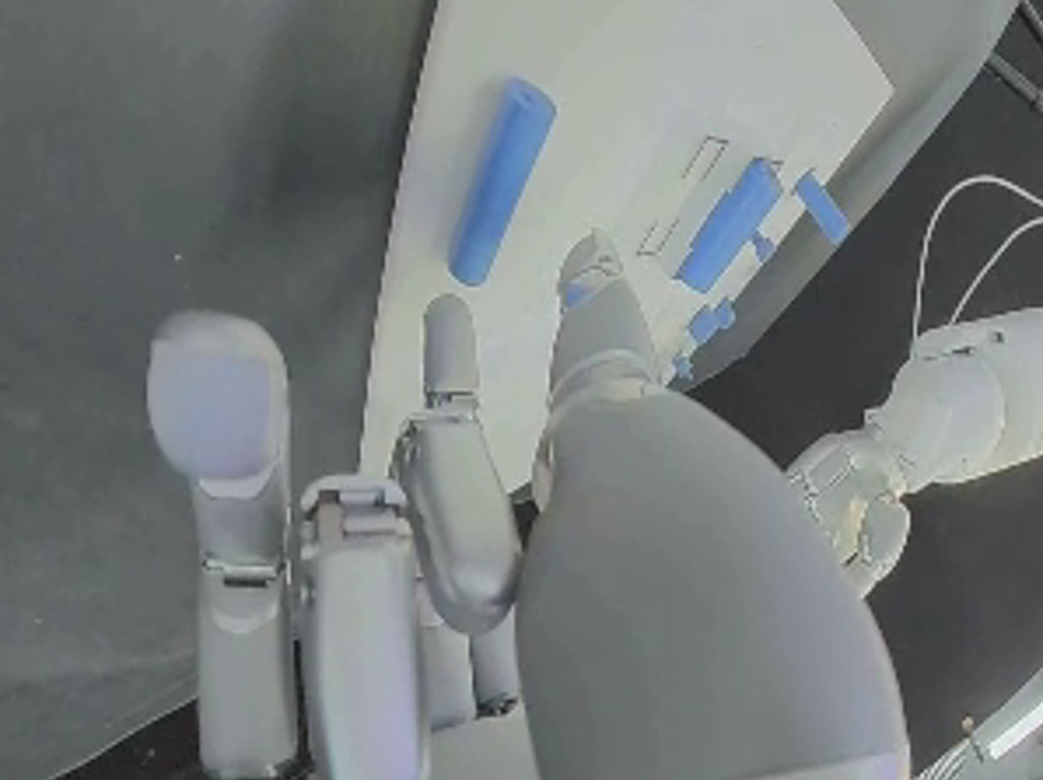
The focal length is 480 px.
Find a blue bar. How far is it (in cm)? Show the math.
Location: (516, 134)
Endpoints: (468, 285), (533, 89)
Size in the image = sqrt((533 - 468)^2 + (285 - 89)^2) = 206 px
Real size: about 5.0 cm
Distance from the camera = focal length * real size / size in the image = 480 * 5.0 / 206 = 11.7 cm
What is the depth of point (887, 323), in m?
0.705
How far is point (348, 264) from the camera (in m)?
0.129
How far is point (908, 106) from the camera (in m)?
0.350
